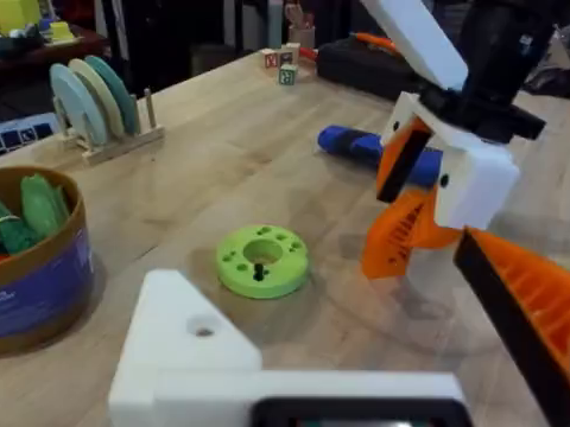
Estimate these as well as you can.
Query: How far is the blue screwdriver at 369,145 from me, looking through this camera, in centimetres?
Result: It's roughly 56.8 cm from the lens.
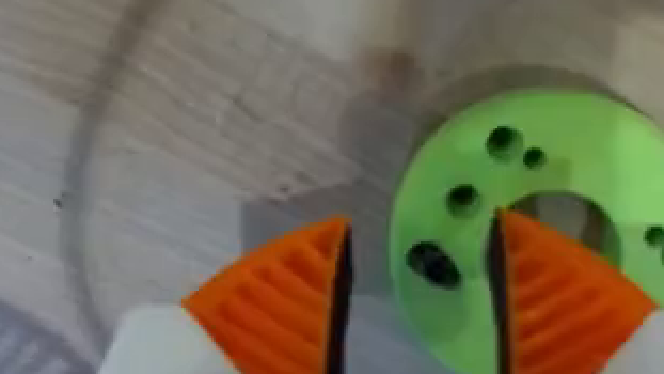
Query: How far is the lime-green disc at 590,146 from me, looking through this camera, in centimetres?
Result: It's roughly 19.9 cm from the lens.
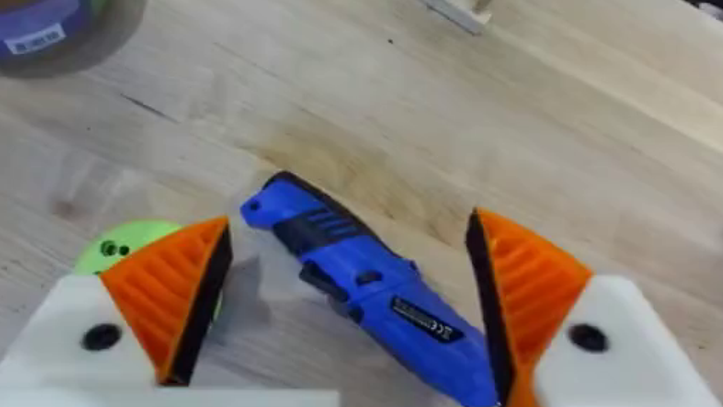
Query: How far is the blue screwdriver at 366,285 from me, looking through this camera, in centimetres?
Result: It's roughly 31.0 cm from the lens.
